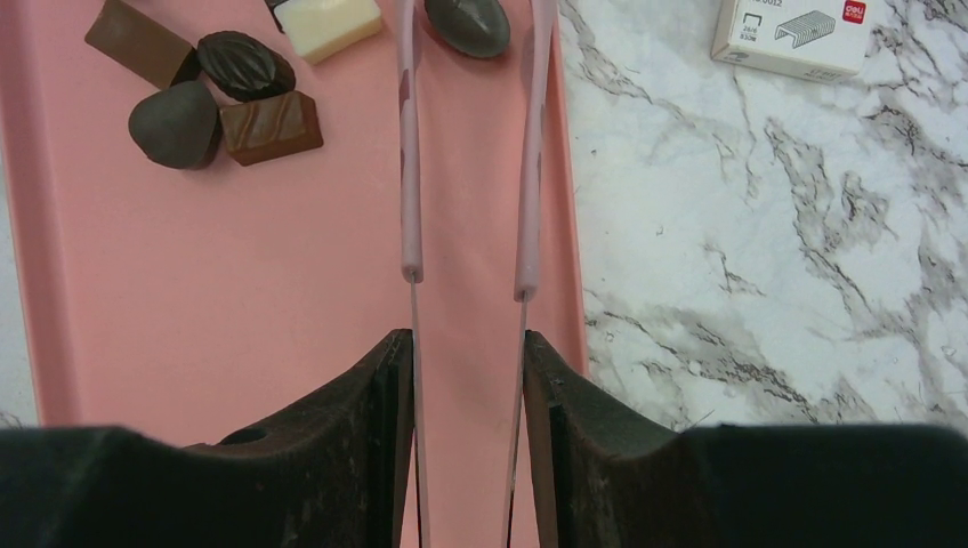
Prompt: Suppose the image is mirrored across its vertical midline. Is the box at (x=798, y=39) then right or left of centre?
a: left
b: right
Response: a

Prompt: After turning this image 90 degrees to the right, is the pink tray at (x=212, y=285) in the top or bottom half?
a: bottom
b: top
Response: b

